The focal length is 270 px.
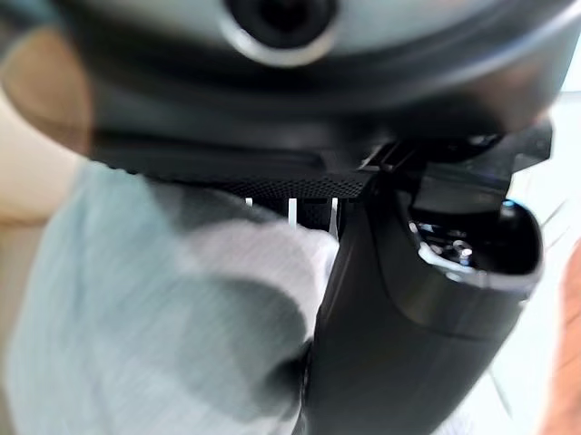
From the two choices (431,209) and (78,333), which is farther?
(78,333)

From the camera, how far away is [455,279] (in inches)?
2.05

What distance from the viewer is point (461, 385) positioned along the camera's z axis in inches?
2.58

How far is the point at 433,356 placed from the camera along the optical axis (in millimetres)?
61

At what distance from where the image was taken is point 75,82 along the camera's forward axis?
0.048 metres

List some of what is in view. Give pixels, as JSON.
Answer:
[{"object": "grey fabric", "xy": [155, 309]}]

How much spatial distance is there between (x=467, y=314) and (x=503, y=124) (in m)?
0.037

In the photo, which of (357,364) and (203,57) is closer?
(203,57)

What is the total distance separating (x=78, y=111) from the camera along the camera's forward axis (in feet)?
0.169

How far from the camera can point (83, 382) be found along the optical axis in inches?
3.52

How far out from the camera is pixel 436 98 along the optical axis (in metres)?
0.048

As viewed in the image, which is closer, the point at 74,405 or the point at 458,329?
the point at 458,329

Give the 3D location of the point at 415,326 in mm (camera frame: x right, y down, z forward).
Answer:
(24, 22, 60)

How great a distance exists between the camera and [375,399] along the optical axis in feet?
0.243

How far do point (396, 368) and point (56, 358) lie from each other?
0.108 m

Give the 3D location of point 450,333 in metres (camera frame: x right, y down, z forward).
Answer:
(0.031, 0.022, 0.057)

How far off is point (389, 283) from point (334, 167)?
3.0cm

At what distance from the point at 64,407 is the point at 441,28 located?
0.468ft
